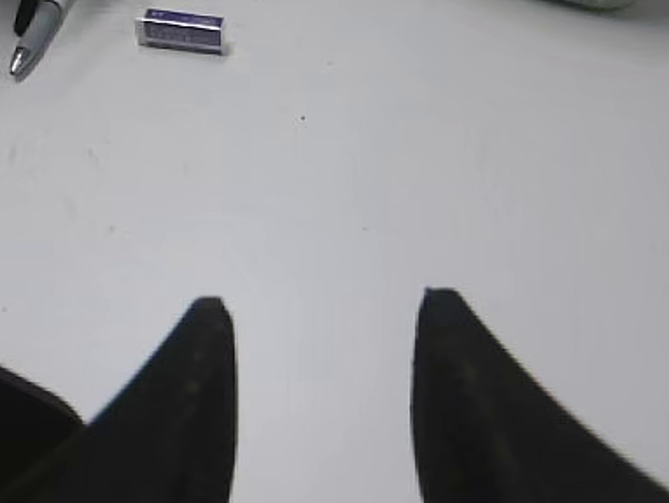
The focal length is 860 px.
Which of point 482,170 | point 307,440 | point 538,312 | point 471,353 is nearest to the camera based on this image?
point 471,353

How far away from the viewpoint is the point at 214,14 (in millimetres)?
481

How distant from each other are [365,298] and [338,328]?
0.019 meters

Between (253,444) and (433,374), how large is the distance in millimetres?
248

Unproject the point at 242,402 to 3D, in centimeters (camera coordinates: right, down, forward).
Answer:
(-3.7, 6.0, 35.2)

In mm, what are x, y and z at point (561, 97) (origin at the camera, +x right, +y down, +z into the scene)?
(122, -83, 457)

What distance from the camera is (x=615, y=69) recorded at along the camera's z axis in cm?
47.1

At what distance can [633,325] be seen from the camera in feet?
1.247

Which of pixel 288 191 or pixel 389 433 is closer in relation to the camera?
pixel 389 433

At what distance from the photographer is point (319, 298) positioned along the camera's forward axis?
0.380 metres

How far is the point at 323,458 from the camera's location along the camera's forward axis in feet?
1.119

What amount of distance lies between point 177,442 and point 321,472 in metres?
0.264

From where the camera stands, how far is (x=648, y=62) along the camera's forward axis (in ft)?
1.560

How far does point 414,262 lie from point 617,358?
0.313 ft

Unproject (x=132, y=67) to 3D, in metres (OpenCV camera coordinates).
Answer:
(-0.108, -0.098, 0.454)

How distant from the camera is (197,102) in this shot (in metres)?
0.442

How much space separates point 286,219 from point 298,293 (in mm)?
40

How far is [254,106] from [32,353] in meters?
0.165

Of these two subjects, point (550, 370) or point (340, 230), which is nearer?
point (550, 370)

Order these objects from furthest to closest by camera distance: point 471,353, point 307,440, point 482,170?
1. point 482,170
2. point 307,440
3. point 471,353

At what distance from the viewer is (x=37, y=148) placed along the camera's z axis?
1.377ft

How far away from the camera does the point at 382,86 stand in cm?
45.4
